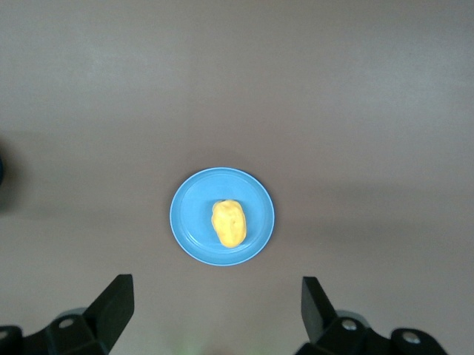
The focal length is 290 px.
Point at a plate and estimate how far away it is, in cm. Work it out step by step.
Pixel: (212, 185)
Endpoints: (169, 216), (274, 216)
Apparent size = 274 - 169 = 105 px
Actual size ~ 20.0 cm
Depth = focal length * actual size / apparent size = 290 * 20.0 / 105 = 55.2 cm
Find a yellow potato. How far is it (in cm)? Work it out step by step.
Pixel: (227, 220)
Endpoints: (222, 201), (237, 245)
Apparent size = sqrt((237 - 222)**2 + (245 - 201)**2) = 46 px
Actual size ~ 8.6 cm
Depth = focal length * actual size / apparent size = 290 * 8.6 / 46 = 54.2 cm
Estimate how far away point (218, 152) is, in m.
0.54
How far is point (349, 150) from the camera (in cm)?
53.4
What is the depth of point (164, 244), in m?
0.58
